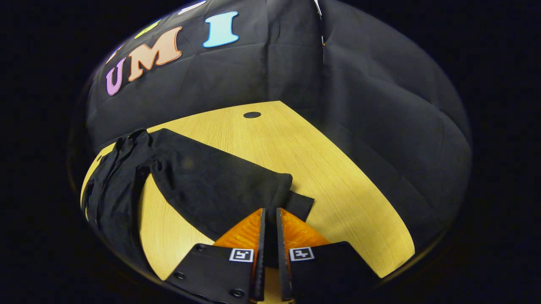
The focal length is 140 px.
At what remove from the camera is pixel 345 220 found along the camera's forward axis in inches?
5.10

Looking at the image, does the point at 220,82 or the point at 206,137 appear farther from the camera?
the point at 220,82

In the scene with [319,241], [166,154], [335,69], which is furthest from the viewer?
[335,69]

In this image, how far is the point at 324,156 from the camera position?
8.82 inches

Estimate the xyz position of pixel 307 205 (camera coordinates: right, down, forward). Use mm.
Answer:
(47, 52, 149)

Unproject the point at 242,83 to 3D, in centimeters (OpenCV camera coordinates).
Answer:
(-9.9, -38.8, 48.4)

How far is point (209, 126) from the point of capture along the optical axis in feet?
1.12

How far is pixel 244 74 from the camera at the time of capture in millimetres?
457

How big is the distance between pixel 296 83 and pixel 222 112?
14.25 inches

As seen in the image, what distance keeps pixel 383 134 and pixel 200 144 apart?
64.3 cm

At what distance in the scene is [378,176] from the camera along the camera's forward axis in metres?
0.49

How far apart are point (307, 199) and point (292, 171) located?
0.06m

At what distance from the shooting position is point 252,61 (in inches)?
16.52

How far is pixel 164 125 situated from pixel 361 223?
638 millimetres

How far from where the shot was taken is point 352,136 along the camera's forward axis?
0.58m

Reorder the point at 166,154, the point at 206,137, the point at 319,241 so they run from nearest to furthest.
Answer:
the point at 319,241 < the point at 166,154 < the point at 206,137

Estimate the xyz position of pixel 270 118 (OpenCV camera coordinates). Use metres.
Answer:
(0.011, -0.144, 0.359)

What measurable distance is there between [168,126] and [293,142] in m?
0.45

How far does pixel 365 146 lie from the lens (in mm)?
528

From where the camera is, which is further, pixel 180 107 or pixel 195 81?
pixel 180 107

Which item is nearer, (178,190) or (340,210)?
(340,210)

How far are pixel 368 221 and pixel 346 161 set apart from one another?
0.12m

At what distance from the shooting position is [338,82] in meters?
0.49
